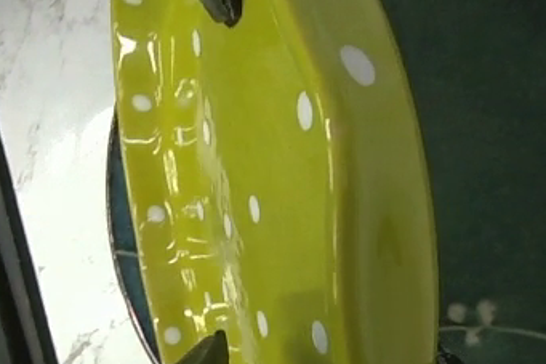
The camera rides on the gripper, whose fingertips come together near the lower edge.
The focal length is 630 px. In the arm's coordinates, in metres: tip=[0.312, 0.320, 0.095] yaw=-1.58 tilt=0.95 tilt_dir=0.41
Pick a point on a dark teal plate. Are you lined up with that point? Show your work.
Dark teal plate: at (517, 37)
Spot straight below the gripper: (323, 354)
Error right in the image: about 0.030 m
Error up in the image: about 0.089 m
Image right, in the arm's axes = (cos(yaw), sin(yaw)) = (cos(-1.58), sin(-1.58)) = (-0.009, -1.000)
Image up, in the arm's axes = (-sin(yaw), cos(yaw)) = (1.000, -0.009)
Move = error right * image right + error up * image up = 0.030 * (-0.009, -1.000) + 0.089 * (1.000, -0.009) = (0.089, -0.031) m
New position = tip + move = (0.312, 0.320) + (0.089, -0.031) = (0.401, 0.289) m
Distance to move = sqrt(0.089^2 + (-0.031)^2) = 0.094 m
Lined up (within 0.02 m)? 0.094 >= 0.02, so no
